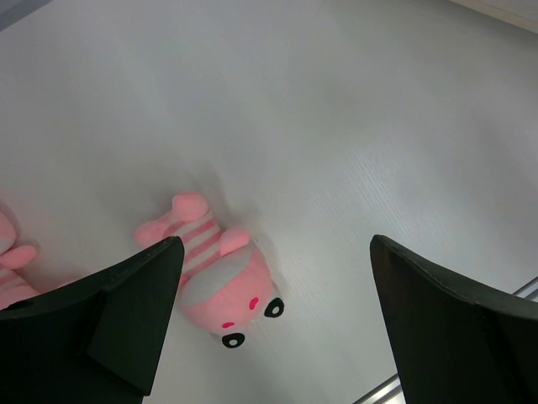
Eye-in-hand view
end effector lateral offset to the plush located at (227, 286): left 55 millimetres
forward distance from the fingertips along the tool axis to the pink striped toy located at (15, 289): 86 millimetres
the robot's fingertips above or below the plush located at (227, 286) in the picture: above
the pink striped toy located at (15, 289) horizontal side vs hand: left
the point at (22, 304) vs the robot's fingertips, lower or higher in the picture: lower
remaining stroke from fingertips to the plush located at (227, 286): 87 millimetres
